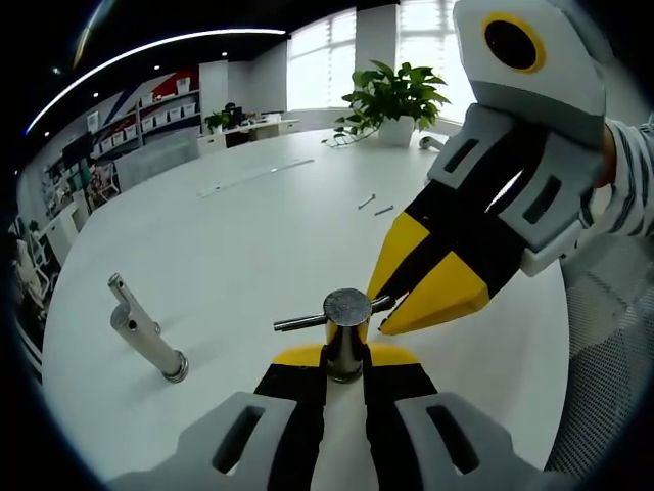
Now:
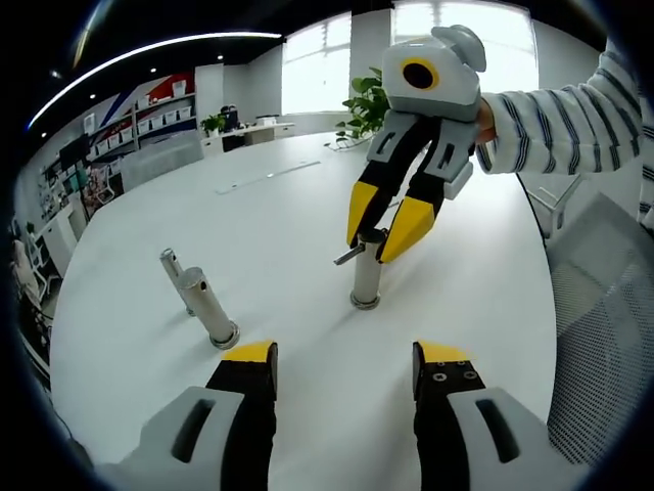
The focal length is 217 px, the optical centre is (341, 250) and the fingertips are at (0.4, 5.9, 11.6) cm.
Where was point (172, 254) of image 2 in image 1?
[118, 279]
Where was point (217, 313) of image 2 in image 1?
[157, 348]
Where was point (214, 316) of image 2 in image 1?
[155, 351]
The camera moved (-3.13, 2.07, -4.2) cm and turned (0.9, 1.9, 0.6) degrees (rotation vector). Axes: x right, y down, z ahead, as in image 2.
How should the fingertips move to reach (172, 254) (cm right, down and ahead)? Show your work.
Same point in image 1: (118, 279)
Lens distortion: too large to triangulate
Depth ≈ 12.6 cm
Right of the camera ≈ -12.7 cm
Down from the camera ≈ 0.3 cm
Offset = (right, down, depth) - fingertips = (-12.7, 0.3, 12.6) - (0.4, 5.9, 11.6) = (-13.1, -5.6, 1.0) cm
Would the fingertips close on that exact spot? no
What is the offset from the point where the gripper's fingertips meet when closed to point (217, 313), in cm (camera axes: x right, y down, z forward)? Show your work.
Same point in image 1: (157, 348)
Lens distortion: too large to triangulate
Depth ≈ 12.2 cm
Right of the camera ≈ -8.2 cm
Down from the camera ≈ 4.2 cm
Offset = (right, down, depth) - fingertips = (-8.2, 4.2, 12.2) - (0.4, 5.9, 11.6) = (-8.6, -1.7, 0.6) cm
Would the fingertips close on that exact spot? no
